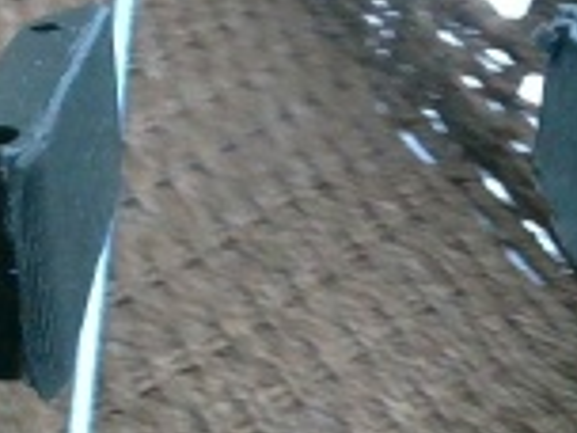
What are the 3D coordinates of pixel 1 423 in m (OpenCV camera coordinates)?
(-0.077, 0.055, 0.227)

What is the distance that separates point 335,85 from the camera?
29.1 cm

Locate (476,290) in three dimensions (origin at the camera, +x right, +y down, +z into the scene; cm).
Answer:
(5.8, 2.2, 25.9)

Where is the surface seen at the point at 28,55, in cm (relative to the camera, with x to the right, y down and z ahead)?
(-3.1, -1.9, 9.6)

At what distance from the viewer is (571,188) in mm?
110

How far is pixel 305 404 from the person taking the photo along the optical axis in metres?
0.237

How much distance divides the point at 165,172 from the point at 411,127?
86 millimetres

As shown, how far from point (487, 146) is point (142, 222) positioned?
110 millimetres

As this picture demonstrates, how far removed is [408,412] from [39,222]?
17.6 cm

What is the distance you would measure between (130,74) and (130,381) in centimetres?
10.8

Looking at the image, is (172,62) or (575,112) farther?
(172,62)

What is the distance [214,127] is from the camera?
278mm

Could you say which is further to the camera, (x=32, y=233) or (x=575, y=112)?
(x=575, y=112)

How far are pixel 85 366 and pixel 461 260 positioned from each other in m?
0.118

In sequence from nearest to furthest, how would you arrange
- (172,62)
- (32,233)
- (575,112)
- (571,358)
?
(32,233) < (575,112) < (571,358) < (172,62)

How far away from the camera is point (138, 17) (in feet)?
0.973

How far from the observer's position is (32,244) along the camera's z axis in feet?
0.273

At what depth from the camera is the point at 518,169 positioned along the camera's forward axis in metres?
0.250

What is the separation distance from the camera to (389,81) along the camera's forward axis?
290 mm

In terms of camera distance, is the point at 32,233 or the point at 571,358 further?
the point at 571,358

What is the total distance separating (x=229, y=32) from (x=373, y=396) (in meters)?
0.139

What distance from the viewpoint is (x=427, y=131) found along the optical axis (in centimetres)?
28.2

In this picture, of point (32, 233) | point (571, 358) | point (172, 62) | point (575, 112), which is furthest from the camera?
point (172, 62)
